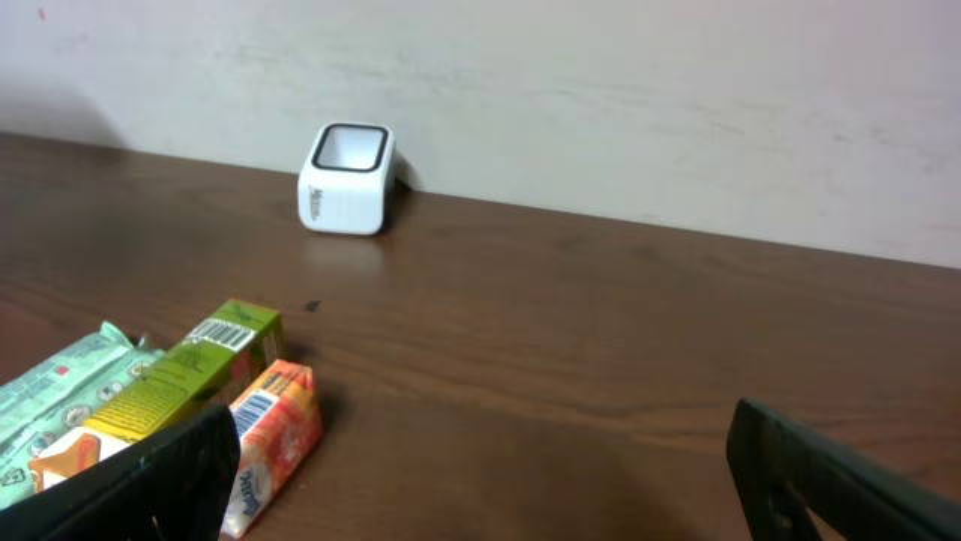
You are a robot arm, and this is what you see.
How far left or right of the fingertips is the white scanner? Reply in plain English.
=> The off-center distance of the white scanner from the gripper centerline is 13.2 cm left.
Which way, and how far, should the hand shift sideways to be centered on the green-and-white packet? Reply in plain English.
=> The lateral shift required before the jaws line up with the green-and-white packet is 22.5 cm left.
Along the line the hand is pointing, how far ahead of the fingertips does the white scanner lie? Reply in plain English.
=> The white scanner lies ahead of the gripper tips, along the gripper axis, by 40.4 cm.
Estimate how much forward motion is left before the fingertips draw even with the green-and-white packet. Reply in plain English.
=> Depth-wise, along the approach, the green-and-white packet lies in front of the fingers by 14.1 cm.
